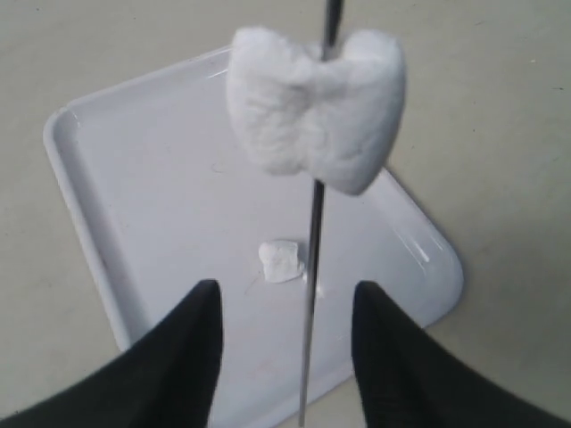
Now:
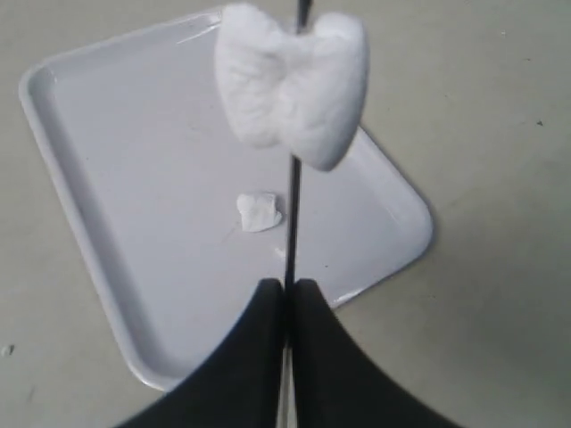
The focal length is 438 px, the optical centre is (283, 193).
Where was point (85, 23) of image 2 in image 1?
[108, 64]
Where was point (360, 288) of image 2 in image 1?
hidden
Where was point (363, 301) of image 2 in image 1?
hidden
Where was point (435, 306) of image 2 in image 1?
[467, 363]
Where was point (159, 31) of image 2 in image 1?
[180, 71]
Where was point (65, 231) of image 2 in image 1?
[88, 282]
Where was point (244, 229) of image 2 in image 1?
[267, 279]
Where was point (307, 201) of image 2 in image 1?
[330, 248]
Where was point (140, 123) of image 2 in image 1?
[162, 167]
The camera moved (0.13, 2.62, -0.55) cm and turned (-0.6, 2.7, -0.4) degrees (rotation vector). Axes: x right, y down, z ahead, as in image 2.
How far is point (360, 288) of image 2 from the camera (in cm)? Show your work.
Same point in image 1: hidden, so can't triangulate
Depth: about 24.9 cm
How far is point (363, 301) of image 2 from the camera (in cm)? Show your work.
Same point in image 1: hidden, so can't triangulate
Depth: about 25.0 cm
